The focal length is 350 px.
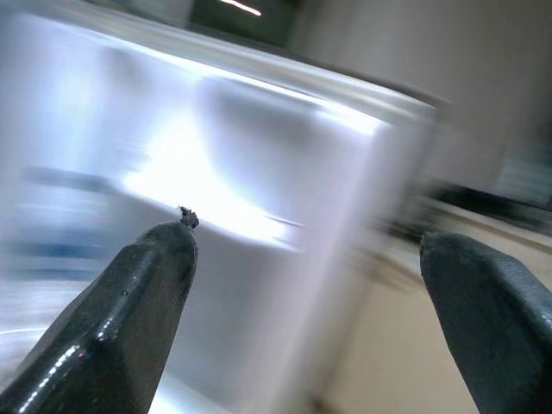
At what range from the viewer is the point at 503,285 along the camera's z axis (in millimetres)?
68

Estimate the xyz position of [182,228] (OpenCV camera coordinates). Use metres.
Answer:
(-0.028, 0.006, 0.103)

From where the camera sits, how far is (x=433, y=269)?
9.2cm

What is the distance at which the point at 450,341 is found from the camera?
0.275ft

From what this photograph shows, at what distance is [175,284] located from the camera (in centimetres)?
8.0

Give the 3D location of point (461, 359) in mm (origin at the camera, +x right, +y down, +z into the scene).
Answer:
(41, 33, 78)

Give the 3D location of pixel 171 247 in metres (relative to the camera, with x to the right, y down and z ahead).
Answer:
(-0.025, 0.009, 0.083)

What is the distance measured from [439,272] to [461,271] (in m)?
0.010

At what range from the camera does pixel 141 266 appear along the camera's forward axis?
6.9 cm

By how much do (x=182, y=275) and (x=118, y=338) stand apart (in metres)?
0.025

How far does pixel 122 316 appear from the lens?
0.202ft

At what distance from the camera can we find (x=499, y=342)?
0.063 metres

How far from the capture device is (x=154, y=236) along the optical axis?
8.1 centimetres

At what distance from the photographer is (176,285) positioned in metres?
0.081
